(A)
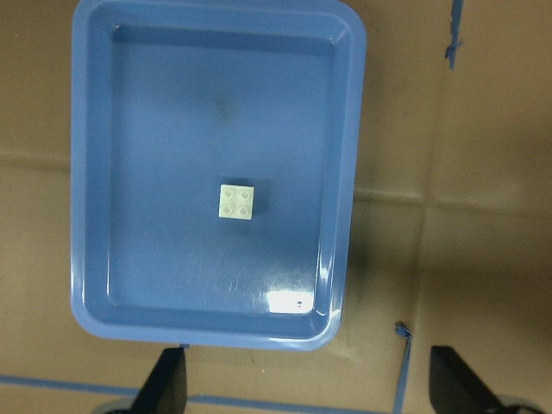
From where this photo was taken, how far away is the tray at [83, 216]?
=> About 38.5 centimetres.
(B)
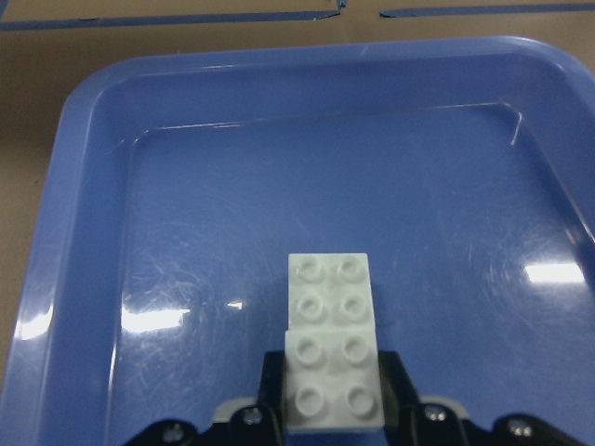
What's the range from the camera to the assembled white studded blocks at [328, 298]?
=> About 16.5 centimetres.
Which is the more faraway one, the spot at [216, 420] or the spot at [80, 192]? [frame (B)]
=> The spot at [80, 192].
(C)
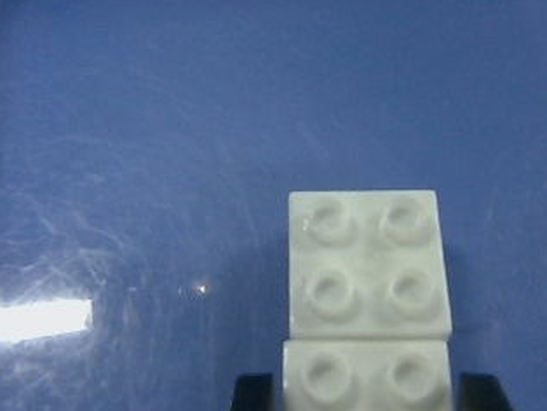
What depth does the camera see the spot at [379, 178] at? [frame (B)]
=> About 22.0 centimetres.
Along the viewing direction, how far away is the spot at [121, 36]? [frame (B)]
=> About 28.5 centimetres.
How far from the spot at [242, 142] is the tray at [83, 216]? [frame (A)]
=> About 17.1 centimetres.
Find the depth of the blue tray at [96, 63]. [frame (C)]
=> About 21.7 centimetres.
